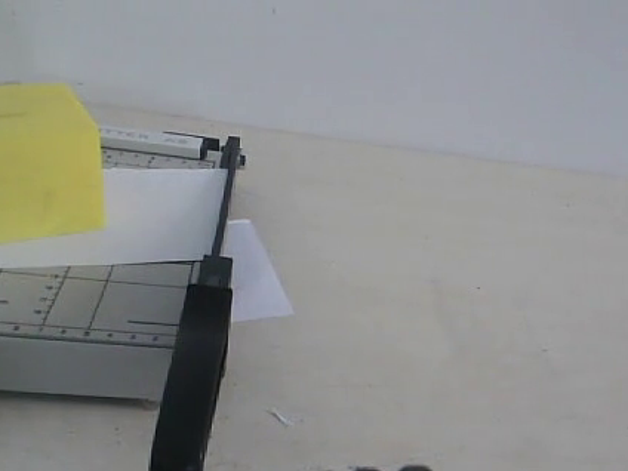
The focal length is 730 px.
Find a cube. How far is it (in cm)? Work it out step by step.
Pixel: (27, 139)
Edges: (18, 85), (40, 236)
Span in the image = √((40 − 18)² + (236 − 85)²) = 153 px
Physical span ≈ 8.2 cm
Depth = focal length × physical span / span in the image = 730 × 8.2 / 153 = 39.1 cm
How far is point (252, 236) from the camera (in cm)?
51.1
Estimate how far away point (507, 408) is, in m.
0.413
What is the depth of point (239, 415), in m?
0.371
